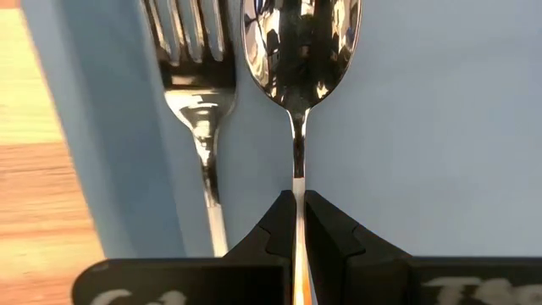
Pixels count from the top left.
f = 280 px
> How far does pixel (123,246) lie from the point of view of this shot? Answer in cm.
11.1 centimeters.
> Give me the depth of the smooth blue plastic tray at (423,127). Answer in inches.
4.4 inches.
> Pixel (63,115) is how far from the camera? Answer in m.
0.093 meters.
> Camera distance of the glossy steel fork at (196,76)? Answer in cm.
8.8 centimeters.
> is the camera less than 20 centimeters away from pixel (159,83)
Yep.
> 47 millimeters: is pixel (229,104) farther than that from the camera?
Yep.
